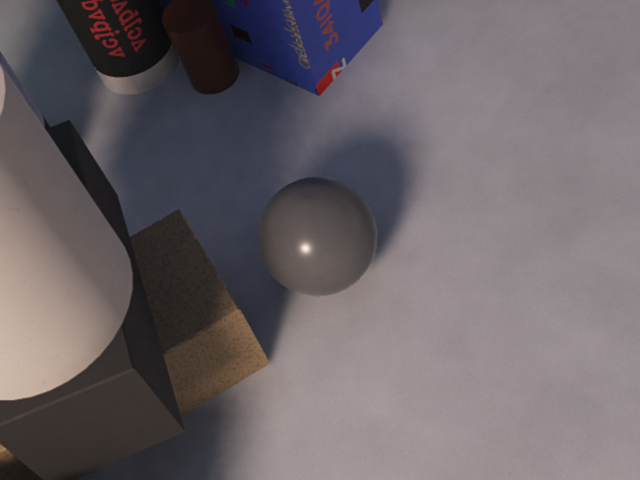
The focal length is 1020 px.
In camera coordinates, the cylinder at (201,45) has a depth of 55.9 cm.
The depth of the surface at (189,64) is 57.2 cm.
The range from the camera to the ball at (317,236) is 45.6 cm.
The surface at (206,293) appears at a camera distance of 45.0 cm.
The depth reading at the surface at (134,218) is 55.2 cm.
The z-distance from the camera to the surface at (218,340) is 45.0 cm.
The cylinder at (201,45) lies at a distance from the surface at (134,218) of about 10.1 cm.
